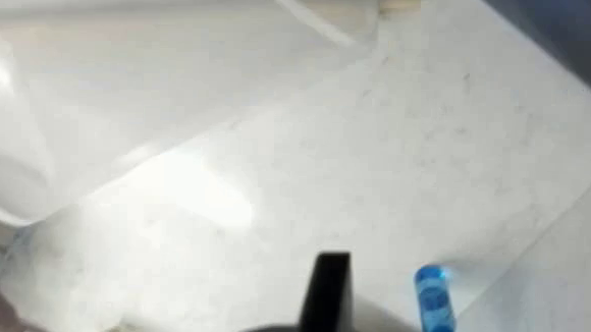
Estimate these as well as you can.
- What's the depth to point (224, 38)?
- 62.4 cm.
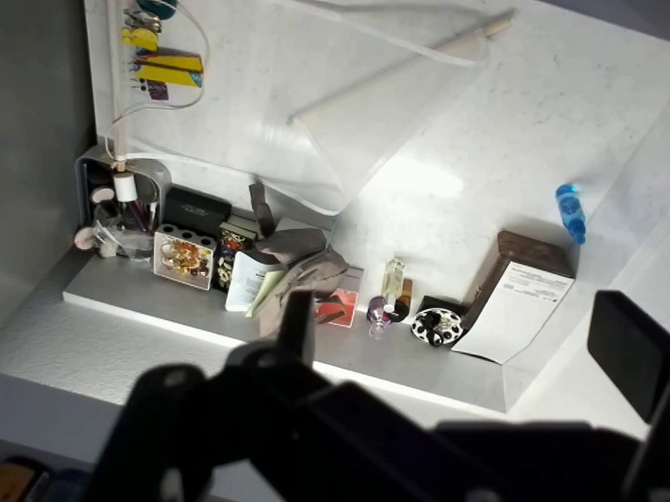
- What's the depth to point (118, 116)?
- 82.6 cm.
